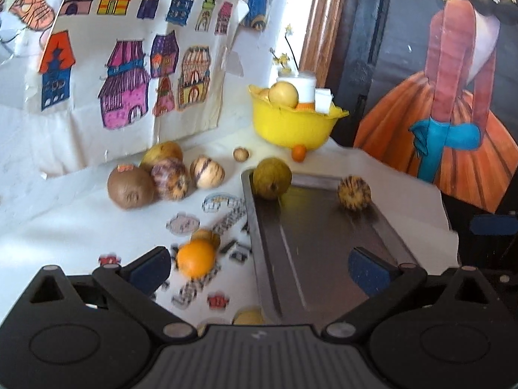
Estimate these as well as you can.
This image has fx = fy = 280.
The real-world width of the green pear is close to 5 cm.
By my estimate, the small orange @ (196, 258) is 23 cm from the camera.
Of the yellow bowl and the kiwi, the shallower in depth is the kiwi.
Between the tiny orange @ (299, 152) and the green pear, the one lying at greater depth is the tiny orange.
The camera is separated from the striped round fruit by 39 cm.
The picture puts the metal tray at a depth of 31 cm.
